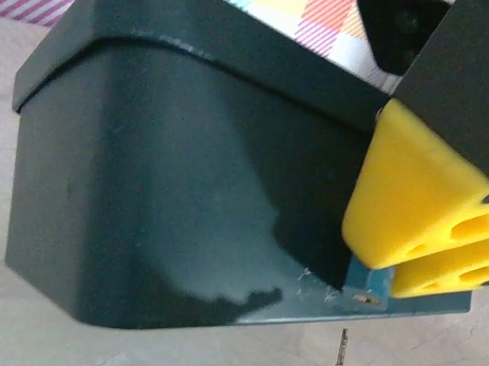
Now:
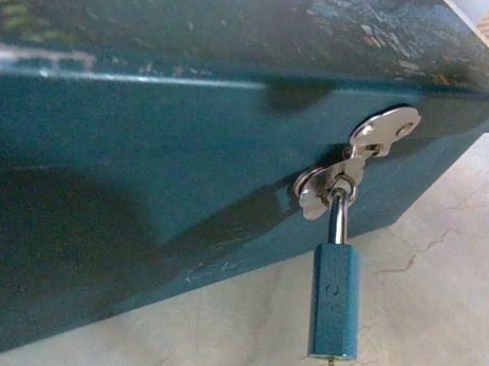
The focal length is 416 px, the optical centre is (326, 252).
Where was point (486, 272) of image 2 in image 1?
out of view
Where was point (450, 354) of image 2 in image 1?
out of view
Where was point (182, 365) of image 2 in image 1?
out of view
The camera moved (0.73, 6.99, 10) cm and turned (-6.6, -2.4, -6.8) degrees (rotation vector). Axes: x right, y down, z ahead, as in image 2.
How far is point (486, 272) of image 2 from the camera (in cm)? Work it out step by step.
Same point in image 1: out of view, so can't triangulate
Estimated depth ≈ 20.9 cm
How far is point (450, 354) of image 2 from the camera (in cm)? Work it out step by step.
Same point in image 1: out of view, so can't triangulate
Estimated depth ≈ 16.0 cm
